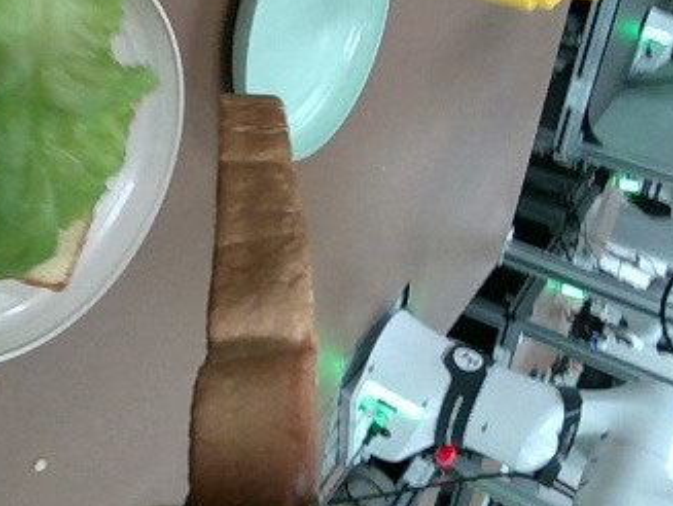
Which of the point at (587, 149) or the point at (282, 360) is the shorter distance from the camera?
The point at (282, 360) is nearer.
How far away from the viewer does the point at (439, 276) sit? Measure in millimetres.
1293 mm from the camera.
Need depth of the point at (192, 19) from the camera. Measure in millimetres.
It's 468 mm away.
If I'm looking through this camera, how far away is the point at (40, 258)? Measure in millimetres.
The camera is 371 mm from the point at (40, 258).
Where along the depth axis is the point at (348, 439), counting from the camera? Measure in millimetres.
About 1077 mm.
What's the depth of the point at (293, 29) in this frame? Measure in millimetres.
The point at (293, 29) sits about 563 mm away.
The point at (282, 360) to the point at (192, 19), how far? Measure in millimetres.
I'd say 384 mm.
